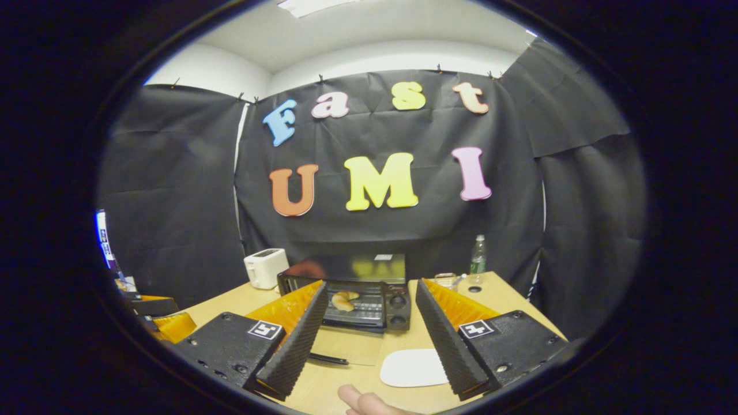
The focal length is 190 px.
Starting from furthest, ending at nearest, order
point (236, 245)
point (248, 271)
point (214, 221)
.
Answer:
point (236, 245) → point (214, 221) → point (248, 271)

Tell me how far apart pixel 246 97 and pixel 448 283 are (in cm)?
206.4

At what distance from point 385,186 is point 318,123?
0.642 m

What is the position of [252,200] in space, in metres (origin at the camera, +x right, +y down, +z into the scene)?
(-0.782, -0.085, 1.045)

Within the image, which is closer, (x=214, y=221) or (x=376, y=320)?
(x=376, y=320)

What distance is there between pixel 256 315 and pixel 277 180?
112.3 centimetres

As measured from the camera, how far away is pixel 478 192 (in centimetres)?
78.5

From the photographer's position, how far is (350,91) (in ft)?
3.246

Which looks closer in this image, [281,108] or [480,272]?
[480,272]

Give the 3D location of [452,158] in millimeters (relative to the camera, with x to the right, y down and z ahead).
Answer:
(412, -305, 849)

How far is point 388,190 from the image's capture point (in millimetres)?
935

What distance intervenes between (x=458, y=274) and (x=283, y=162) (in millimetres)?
1227

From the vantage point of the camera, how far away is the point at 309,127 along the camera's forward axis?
1025 mm

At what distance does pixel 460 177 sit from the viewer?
82.3cm

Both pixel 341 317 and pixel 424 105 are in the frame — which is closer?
pixel 341 317

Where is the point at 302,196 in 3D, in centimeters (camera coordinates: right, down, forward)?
(-38.9, -9.8, 99.6)

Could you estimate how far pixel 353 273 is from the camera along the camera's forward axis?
0.430 metres

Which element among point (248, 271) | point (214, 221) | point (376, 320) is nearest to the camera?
point (376, 320)

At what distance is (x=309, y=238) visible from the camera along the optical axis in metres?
0.963

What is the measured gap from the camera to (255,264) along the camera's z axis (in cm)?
64.8

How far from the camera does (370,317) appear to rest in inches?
16.19

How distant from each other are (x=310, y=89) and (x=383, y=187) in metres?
1.045

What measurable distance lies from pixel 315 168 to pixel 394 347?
39.37 inches
